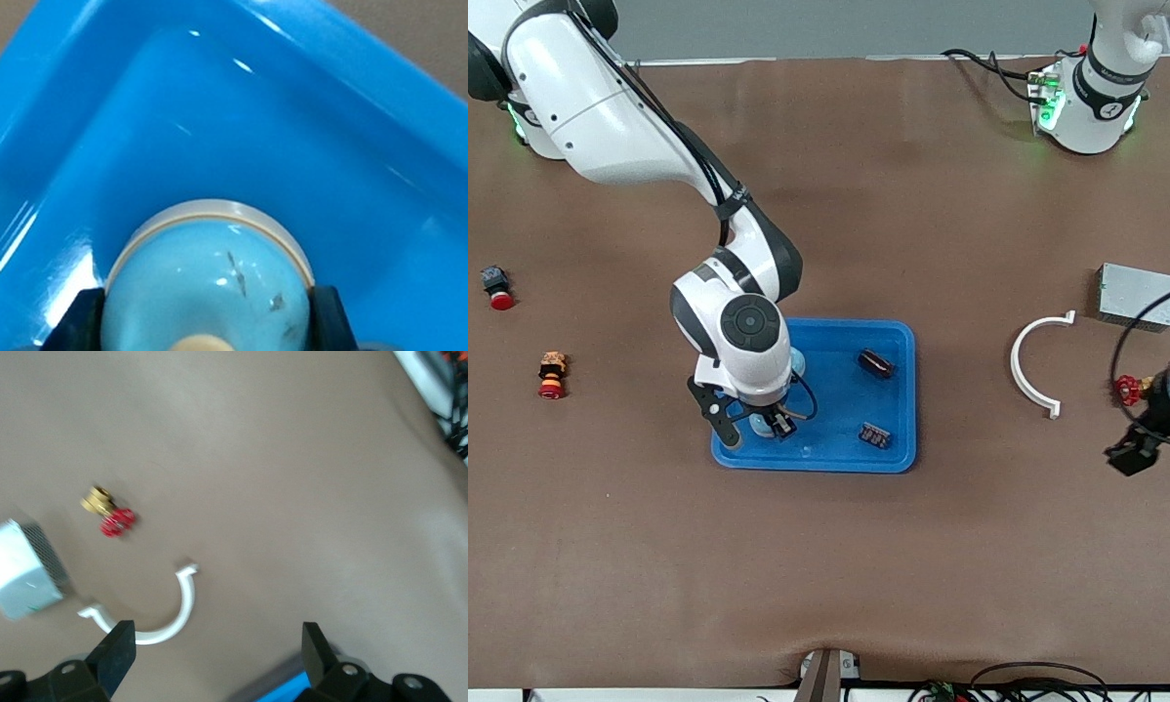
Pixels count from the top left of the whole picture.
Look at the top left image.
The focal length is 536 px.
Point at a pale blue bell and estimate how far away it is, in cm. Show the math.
Position in the image: (212, 271)
Edges: (102, 319), (311, 323)
Span in pixels = sqrt((311 - 102)^2 + (323 - 319)^2) = 209 px
Physical span ≈ 5.2 cm
Distance = focal length * physical span / span in pixels = 536 * 5.2 / 209 = 13.3 cm
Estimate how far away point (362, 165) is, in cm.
17.0
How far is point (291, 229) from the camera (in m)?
0.171
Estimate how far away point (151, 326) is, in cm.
12.4
